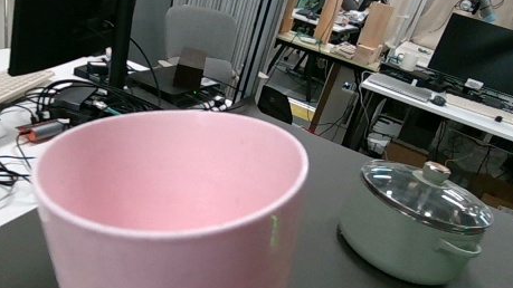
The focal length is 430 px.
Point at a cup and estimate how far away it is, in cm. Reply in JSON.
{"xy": [169, 209], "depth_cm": 13.9}
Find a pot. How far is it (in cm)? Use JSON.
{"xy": [410, 222], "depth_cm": 71.4}
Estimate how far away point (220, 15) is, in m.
2.299
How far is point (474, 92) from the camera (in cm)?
236.0
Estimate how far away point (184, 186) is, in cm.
13.8
